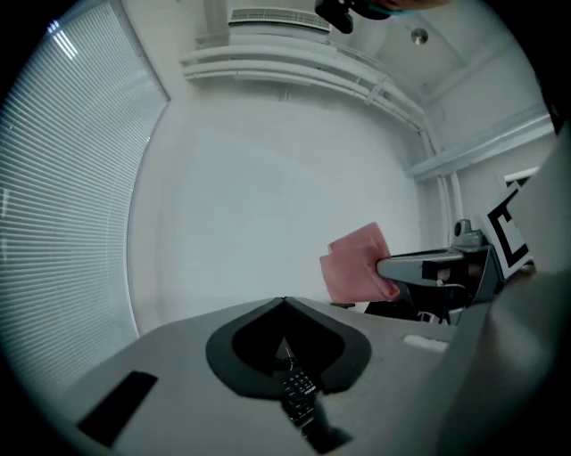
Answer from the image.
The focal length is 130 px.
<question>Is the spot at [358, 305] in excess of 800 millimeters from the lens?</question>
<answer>yes</answer>
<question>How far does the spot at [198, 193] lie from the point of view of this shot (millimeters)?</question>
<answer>985 millimeters</answer>
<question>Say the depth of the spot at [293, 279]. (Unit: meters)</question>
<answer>1.043 meters</answer>
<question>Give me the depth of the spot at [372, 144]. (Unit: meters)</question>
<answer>1.266 meters</answer>
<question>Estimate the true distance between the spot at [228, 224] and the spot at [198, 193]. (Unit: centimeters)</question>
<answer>37.8 centimeters</answer>
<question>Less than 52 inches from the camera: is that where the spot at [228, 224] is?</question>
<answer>yes</answer>
